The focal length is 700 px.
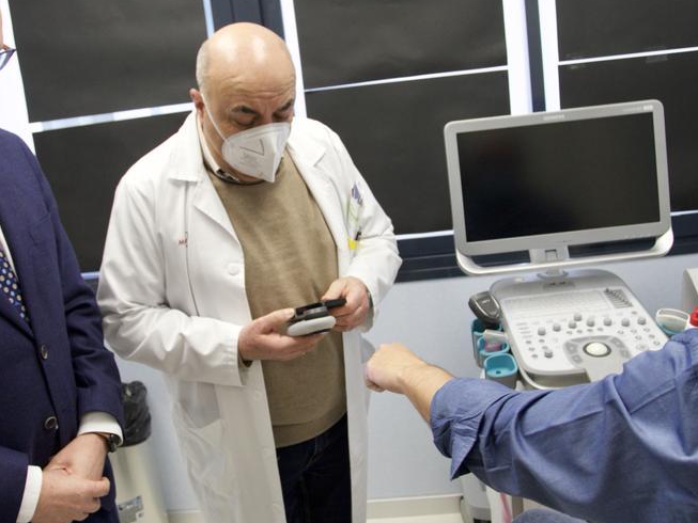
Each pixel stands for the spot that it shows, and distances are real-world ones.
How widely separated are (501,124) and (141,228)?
907 mm

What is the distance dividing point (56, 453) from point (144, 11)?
1540mm

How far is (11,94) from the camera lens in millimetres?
2371

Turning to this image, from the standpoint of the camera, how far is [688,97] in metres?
2.16

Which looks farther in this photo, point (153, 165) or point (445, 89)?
point (445, 89)

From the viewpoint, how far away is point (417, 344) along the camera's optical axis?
234 centimetres

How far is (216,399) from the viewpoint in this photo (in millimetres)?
1419

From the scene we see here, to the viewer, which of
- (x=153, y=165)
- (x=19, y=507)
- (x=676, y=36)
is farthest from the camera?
(x=676, y=36)

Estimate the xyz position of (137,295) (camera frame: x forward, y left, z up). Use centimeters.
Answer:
(141, 43, -7)

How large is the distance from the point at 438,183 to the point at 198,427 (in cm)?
119

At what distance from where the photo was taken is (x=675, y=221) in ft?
7.29

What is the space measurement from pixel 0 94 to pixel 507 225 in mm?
1766

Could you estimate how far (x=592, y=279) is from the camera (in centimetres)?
181

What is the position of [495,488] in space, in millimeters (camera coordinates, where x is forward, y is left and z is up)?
(882, -186, -289)

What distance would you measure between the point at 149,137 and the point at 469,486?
1552mm

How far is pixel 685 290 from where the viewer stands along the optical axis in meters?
1.95

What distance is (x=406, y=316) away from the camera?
7.66 feet

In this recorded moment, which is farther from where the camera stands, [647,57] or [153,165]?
[647,57]

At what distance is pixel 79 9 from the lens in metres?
2.23

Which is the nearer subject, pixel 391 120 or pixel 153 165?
pixel 153 165

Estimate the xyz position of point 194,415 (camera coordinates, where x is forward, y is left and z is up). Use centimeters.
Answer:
(145, 32, -32)

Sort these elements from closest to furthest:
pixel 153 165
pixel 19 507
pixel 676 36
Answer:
1. pixel 19 507
2. pixel 153 165
3. pixel 676 36

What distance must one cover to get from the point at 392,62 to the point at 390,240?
0.78 m
